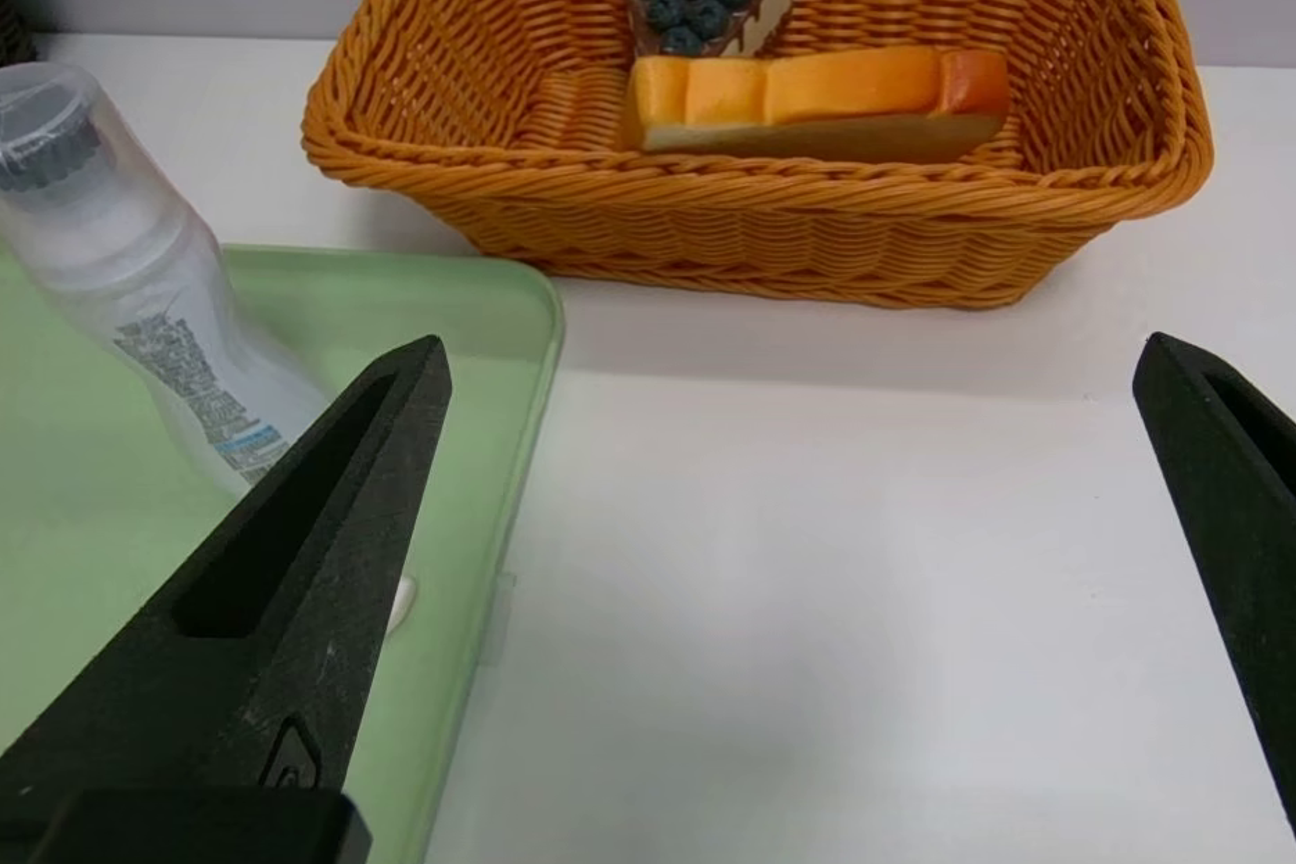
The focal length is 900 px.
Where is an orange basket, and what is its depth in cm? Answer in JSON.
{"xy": [466, 96], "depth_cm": 38.4}
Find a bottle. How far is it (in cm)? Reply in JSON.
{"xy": [29, 149], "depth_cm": 19.4}
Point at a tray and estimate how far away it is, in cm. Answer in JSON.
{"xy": [17, 505], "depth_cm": 32.0}
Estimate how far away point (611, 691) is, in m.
0.273
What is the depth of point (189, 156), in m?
0.433
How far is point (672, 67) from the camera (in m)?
0.259
